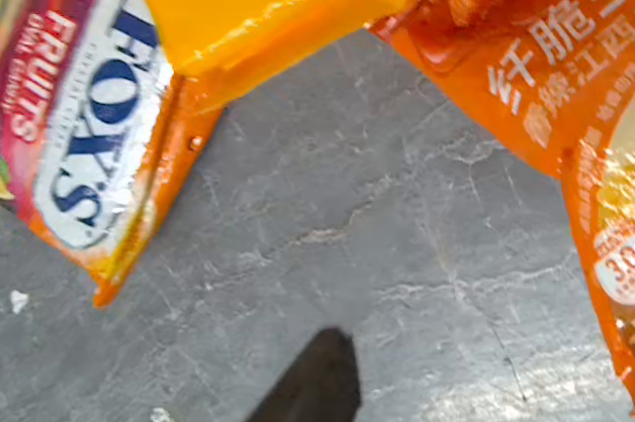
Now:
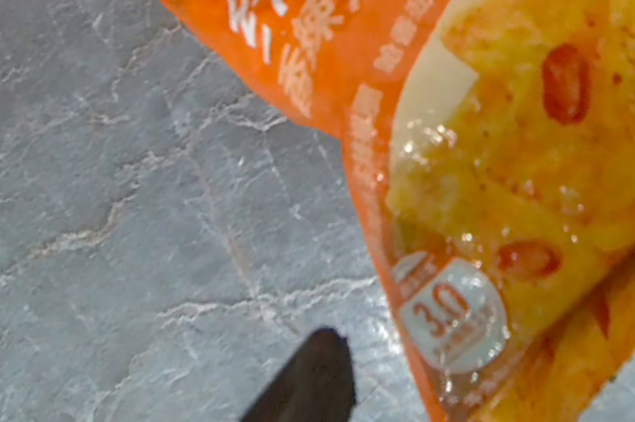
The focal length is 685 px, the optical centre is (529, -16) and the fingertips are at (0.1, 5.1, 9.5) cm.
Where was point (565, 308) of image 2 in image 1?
out of view
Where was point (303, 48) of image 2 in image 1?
[546, 105]
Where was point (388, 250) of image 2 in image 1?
[593, 226]
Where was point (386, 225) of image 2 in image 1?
[594, 210]
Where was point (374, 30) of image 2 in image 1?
[595, 97]
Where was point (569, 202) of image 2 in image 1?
out of view
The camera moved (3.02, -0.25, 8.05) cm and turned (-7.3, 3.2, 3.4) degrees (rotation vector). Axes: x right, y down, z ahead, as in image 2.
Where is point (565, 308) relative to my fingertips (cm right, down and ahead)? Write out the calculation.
In image 1: out of view, so can't triangulate
Depth ≈ 9.9 cm
Right of the camera ≈ 0.5 cm
Down from the camera ≈ 4.4 cm
Offset = (right, down, depth) − fingertips = (0.5, 4.4, 9.9) − (0.1, 5.1, 9.5) = (0.4, -0.7, 0.4) cm
Would closing now pinch that exact spot? maybe
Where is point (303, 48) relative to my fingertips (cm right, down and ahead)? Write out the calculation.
In image 1: (546, 105)
Lens distortion: small
Without the rotation = (546, 105) rotated by (7.3, -3.2, -3.4) degrees = (512, 16)
Parallax in x = 512 − 303 = 209 px
Pixels from centre = 512 − 529 = -17 px
Depth = (focal length × move right − pixels from centre × move ahead) / parallax = (685 × 3.02 − (-17) × 8.05) / 209 = (2068.7 − (-136.85)) / 209 = 2205.55 / 209 = 10.6 cm
Right of the camera = (x − centre x) × depth / focal length = (303 − 529) × 10.6 / 685 = -3.5 cm
Down from the camera = (y − centre y) × depth / focal length = (48 − (-16)) × 10.6 / 685 = 1.0 cm
Offset = (right, down, depth) − fingertips = (-3.5, 1.0, 10.6) − (0.1, 5.1, 9.5) = (-3.6, -4.1, 1.1) cm
Would closing now pinch that exact spot? no
